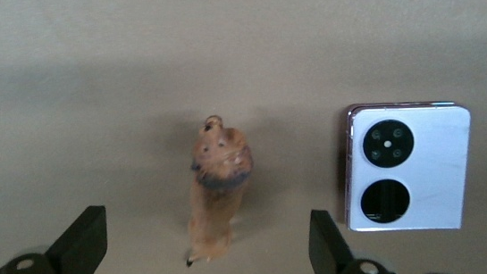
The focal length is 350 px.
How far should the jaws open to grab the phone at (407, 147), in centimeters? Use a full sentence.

The physical width of the phone at (407, 147) comes out to 7.3 centimetres.

